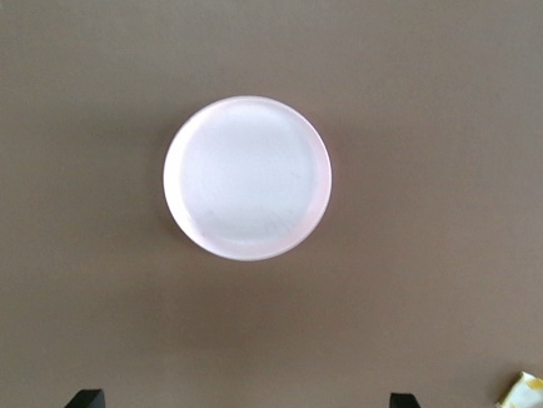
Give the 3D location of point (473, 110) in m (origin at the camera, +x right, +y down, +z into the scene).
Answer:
(0.234, -0.108, 0.559)

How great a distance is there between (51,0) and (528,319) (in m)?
0.695

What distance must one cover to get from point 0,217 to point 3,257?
4.8 centimetres

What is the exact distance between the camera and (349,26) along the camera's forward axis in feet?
1.700

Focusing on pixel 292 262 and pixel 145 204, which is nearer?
pixel 145 204

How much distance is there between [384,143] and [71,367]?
47.1 centimetres

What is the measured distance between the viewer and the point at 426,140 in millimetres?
564

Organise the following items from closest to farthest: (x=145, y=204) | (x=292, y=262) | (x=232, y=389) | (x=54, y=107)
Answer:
(x=54, y=107) < (x=145, y=204) < (x=292, y=262) < (x=232, y=389)

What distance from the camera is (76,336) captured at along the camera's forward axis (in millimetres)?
588

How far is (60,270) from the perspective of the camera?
56.2cm

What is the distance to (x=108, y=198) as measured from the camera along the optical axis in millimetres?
544

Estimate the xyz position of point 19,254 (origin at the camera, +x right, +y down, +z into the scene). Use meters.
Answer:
(-0.286, 0.058, 0.552)

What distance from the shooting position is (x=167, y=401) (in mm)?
629

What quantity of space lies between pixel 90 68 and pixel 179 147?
11.8cm

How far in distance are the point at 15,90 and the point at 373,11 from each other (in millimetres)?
379

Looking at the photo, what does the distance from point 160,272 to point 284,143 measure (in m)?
0.211

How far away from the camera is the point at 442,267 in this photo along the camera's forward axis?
61.4cm

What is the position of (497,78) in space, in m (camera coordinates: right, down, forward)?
(0.257, -0.143, 0.551)

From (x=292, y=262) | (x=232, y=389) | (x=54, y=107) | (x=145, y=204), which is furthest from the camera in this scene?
(x=232, y=389)

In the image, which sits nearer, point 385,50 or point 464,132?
point 385,50

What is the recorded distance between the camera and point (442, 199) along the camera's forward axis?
0.587 m

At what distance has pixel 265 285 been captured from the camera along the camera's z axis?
59.5 centimetres

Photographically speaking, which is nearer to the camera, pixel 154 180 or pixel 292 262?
pixel 154 180
